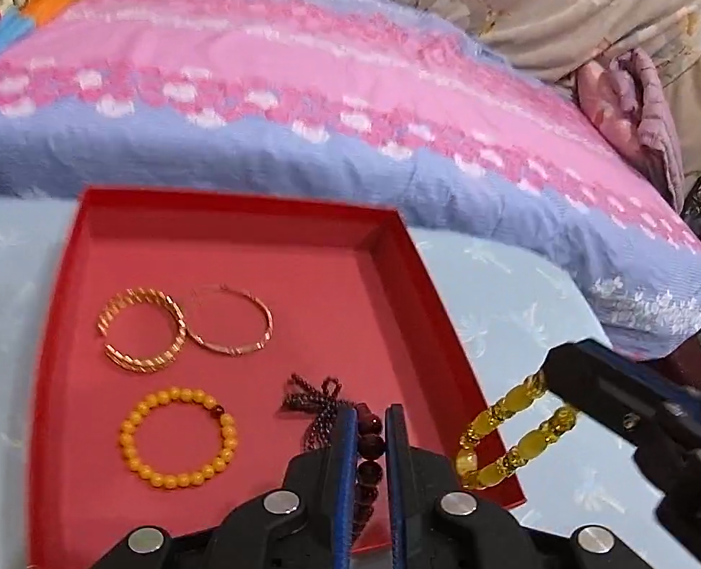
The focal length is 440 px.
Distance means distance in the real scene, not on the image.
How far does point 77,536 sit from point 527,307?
1.307 ft

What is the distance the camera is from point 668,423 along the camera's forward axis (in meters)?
0.086

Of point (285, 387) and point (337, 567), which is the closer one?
point (337, 567)

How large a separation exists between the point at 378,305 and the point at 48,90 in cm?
39.1

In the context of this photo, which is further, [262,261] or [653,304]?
[653,304]

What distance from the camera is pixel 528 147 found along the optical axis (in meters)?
0.640

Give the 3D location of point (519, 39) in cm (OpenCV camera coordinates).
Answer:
(45.6, -68.1, 102.6)

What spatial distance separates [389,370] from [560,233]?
34.1cm

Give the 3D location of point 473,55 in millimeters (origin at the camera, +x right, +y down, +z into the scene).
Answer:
(302, -581, 981)

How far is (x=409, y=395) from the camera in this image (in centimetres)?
29.0

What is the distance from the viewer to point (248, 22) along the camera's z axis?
0.618 m

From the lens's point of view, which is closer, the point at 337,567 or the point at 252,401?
the point at 337,567

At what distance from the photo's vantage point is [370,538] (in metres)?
0.206

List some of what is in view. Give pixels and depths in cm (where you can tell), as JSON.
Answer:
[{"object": "orange bead bracelet", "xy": [177, 438]}, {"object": "dark red bead bracelet", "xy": [369, 460]}, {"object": "red tray", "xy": [232, 236], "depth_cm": 32.8}]

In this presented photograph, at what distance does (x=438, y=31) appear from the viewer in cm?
91.4

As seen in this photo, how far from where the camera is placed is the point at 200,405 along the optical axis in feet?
0.783

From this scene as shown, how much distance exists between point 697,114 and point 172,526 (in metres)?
1.548

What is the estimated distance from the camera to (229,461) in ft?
0.727
